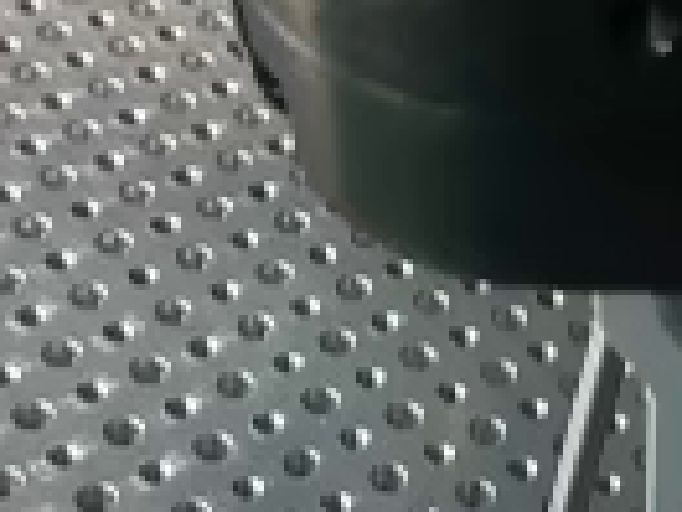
- How far back from the lens is pixel (307,333)?
- ~390 millimetres
- How far back from the lens is the upright post at (570,457)?
- ~309 millimetres
- How far back from the lens is pixel (281,152)?
- ~447 millimetres
- How far back from the lens is pixel (576,302)?
- ~406 millimetres
